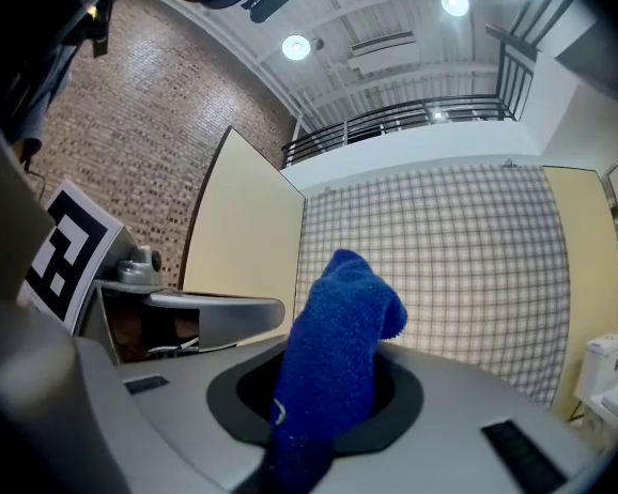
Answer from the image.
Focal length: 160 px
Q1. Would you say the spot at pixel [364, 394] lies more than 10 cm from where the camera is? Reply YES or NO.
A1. NO

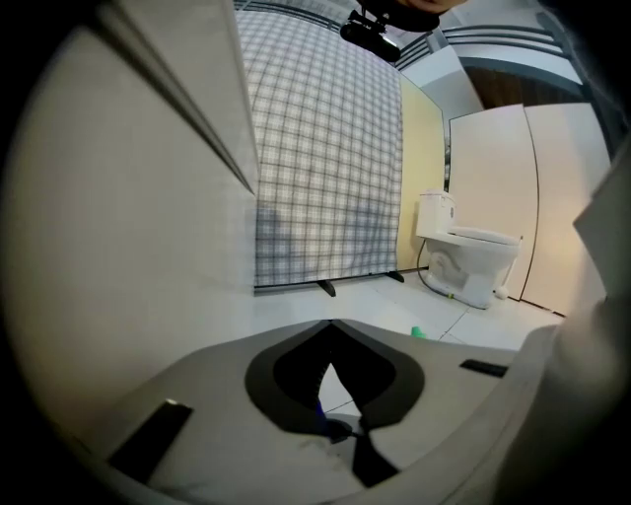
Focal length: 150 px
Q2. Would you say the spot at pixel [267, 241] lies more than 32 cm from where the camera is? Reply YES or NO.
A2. YES

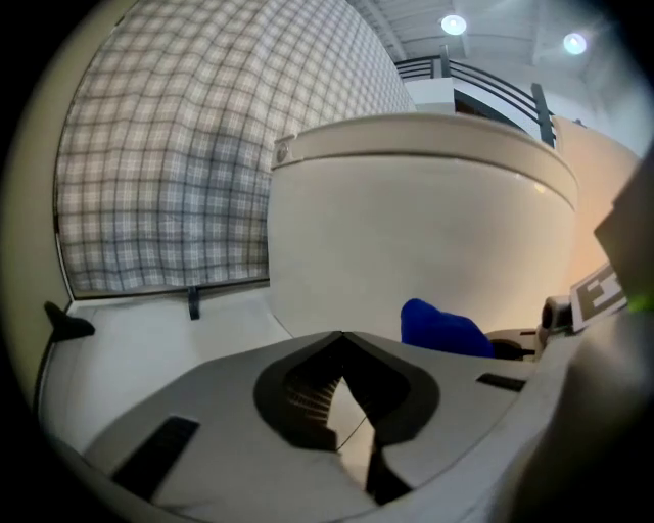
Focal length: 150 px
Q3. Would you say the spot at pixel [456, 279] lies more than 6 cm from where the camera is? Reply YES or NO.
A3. YES

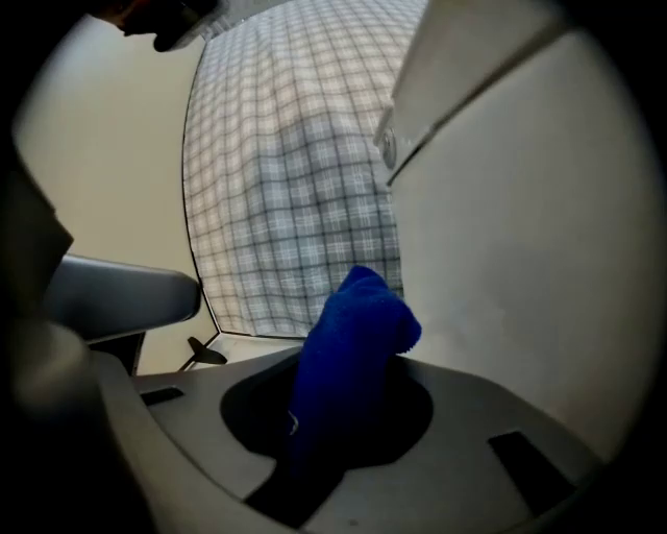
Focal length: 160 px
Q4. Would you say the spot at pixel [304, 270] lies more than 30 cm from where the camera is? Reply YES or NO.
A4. YES

